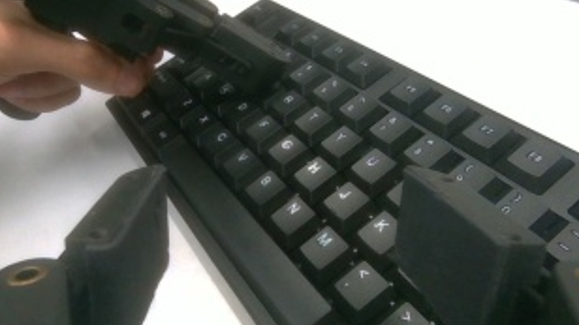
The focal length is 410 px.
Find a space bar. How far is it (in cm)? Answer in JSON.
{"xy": [299, 310], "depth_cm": 13.8}
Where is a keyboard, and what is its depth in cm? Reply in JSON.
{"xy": [286, 160], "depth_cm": 17.8}
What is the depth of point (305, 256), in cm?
14.9
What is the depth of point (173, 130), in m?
0.215
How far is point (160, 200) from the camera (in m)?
0.091
